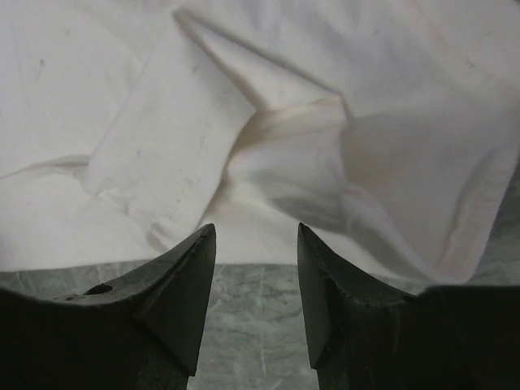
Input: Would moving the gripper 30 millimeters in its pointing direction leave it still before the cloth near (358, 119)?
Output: yes
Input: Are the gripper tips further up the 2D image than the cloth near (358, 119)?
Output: no
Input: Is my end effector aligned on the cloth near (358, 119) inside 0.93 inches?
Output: no
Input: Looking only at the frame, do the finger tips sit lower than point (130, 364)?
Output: no
